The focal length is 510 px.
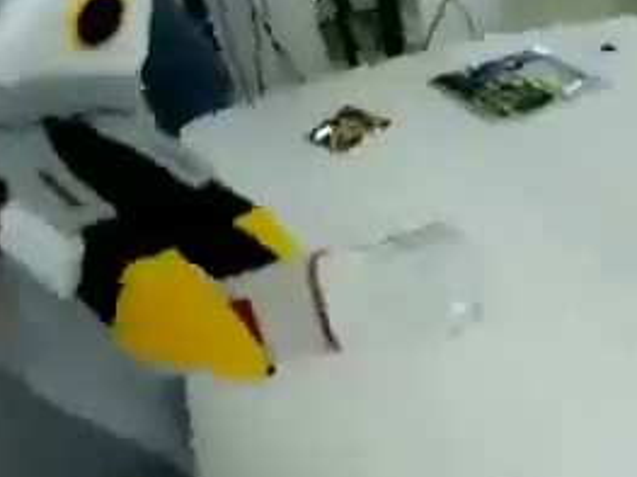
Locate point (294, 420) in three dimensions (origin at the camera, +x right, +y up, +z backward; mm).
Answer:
(-13, -95, -255)

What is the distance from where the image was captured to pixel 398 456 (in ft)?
0.741

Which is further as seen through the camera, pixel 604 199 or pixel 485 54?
pixel 485 54

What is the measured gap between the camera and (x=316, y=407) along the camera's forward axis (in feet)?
0.844

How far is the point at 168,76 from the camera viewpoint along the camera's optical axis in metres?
1.464

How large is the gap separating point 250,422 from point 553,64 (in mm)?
470

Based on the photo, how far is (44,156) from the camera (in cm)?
16.3

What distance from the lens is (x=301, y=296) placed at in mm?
145

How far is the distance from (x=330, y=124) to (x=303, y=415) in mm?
300

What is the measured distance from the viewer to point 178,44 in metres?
1.436

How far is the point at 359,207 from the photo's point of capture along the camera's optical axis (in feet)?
1.227

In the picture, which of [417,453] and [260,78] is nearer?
[417,453]

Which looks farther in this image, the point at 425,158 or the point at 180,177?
the point at 425,158

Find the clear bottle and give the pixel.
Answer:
[388, 291]

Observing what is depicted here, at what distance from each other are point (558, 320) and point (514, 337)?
28 mm

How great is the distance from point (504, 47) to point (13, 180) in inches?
21.77

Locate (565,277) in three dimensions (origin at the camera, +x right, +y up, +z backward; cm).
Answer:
(14.9, -2.2, -28.0)

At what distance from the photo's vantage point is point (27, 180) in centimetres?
15.0
